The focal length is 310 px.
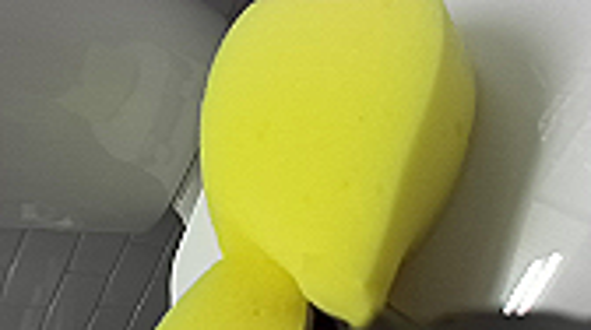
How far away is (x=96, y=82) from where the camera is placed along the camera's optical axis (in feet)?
1.046

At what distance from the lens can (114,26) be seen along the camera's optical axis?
0.311 m

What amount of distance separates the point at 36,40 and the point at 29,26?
0.012 metres

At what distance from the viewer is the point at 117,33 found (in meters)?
0.314

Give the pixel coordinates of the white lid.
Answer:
(494, 177)

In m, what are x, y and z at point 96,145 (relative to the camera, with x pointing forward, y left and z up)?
(0.342, 0.213, 0.025)

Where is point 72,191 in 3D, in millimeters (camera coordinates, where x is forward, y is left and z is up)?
(354, 249, -27)

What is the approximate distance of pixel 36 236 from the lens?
51.1 cm

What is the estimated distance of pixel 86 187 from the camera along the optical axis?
1.176 feet

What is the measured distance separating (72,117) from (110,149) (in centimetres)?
5.0

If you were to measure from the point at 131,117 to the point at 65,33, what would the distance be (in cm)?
9.9

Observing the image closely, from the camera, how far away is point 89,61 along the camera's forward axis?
0.308 meters

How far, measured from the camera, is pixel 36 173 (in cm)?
32.8

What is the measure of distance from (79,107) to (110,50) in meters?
0.067

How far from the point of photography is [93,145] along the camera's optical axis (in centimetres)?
34.1

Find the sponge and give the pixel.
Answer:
(335, 159)
